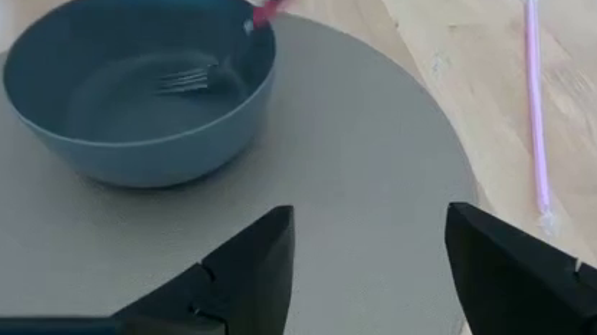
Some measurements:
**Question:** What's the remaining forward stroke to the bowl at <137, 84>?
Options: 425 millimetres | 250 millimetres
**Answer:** 250 millimetres

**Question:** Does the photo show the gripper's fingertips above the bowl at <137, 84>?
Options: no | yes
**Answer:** no

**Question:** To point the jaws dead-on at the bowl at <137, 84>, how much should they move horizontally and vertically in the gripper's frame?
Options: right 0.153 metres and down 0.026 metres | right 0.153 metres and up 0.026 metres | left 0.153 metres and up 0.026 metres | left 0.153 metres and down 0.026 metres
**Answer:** left 0.153 metres and down 0.026 metres

